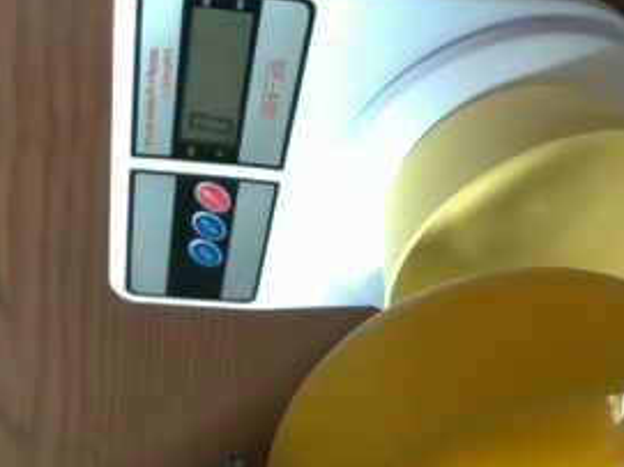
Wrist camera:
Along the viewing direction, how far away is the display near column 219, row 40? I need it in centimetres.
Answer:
24.2 centimetres
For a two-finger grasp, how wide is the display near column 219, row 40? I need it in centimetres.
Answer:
1.9 centimetres
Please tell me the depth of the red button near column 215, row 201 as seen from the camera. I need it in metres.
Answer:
0.289 metres
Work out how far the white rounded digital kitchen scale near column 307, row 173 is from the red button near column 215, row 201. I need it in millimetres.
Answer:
37 millimetres
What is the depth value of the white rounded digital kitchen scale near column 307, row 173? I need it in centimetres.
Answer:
28.2 centimetres
